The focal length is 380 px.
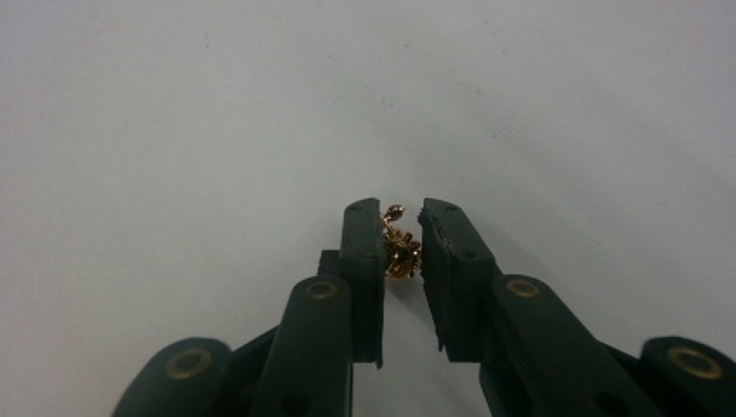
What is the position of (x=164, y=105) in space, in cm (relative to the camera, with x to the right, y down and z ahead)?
(-7.7, -3.9, 14.3)

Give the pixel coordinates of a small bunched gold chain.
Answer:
(401, 252)

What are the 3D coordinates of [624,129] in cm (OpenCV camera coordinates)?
(8.7, -2.7, 12.7)

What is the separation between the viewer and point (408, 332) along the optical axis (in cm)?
11.7

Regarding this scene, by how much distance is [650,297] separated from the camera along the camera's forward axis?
0.114 meters

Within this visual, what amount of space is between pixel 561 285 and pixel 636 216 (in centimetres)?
3.4

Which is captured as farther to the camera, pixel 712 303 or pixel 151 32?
pixel 151 32

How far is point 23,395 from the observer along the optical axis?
0.398ft

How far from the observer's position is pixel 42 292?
129 millimetres

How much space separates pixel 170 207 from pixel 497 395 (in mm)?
119

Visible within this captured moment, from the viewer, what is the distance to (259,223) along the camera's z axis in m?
0.129

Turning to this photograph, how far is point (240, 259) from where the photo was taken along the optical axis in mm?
127

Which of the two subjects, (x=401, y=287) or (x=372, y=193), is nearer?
(x=401, y=287)

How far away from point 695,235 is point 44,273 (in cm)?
21.6

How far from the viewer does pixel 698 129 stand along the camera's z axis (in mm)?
125

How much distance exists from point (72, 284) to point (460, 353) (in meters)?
0.131

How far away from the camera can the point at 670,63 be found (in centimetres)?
13.0

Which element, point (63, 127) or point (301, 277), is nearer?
point (301, 277)
